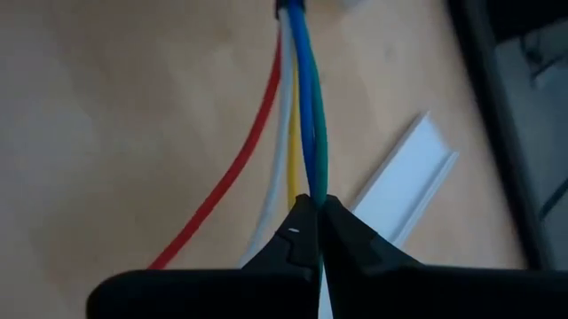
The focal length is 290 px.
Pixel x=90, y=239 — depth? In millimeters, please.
roughly 137 millimeters
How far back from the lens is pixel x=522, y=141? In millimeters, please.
roughly 293 millimeters
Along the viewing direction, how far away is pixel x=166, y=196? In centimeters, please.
roughly 15.3 centimeters
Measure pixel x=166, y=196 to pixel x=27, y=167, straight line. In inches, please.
roughly 2.3 inches
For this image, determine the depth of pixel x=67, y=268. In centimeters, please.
roughly 13.2 centimeters
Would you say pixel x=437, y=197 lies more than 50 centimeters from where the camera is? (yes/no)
no
